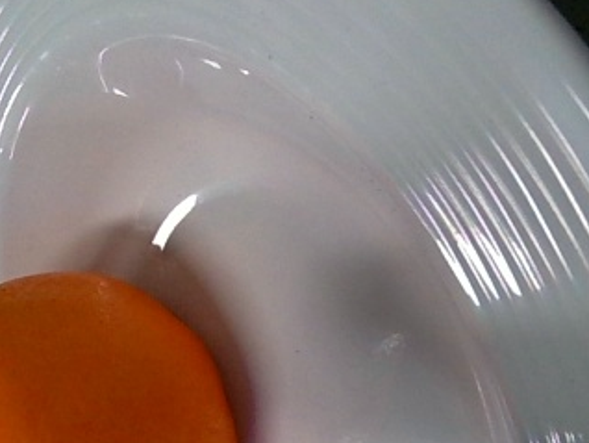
Estimate the distance from the camera to the point at 384,164.
Answer:
Roughly 0.089 m
how far is it the point at 315,165 to the point at 238,303
Answer:
Roughly 0.042 m
Depth reading at the point at 176,171?
Answer:
Roughly 0.151 m
What distance separates the point at 315,165 from the camera?
Answer:
Roughly 0.124 m
I need to know: is the point at 132,56 nearer the camera than the point at 189,347 is?
Answer:
Yes
What's the depth to the point at 238,303?
Answer:
Roughly 0.153 m
What distance separates the point at 226,99 from the camera?
Answer:
Roughly 0.126 m
The point at 176,171 from the point at 384,164, distance?
Answer:
Roughly 0.071 m
